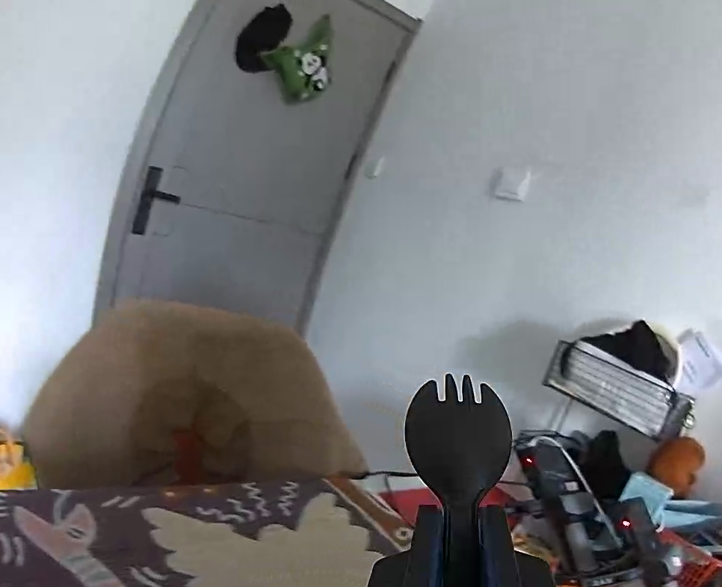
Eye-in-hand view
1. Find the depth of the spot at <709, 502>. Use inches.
23 inches
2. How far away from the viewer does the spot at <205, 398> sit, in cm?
69 centimetres
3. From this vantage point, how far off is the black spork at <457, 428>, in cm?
13 centimetres
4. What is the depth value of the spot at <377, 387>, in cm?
143 centimetres
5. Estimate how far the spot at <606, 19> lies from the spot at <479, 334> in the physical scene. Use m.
0.98 metres
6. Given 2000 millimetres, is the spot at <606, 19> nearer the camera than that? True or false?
true
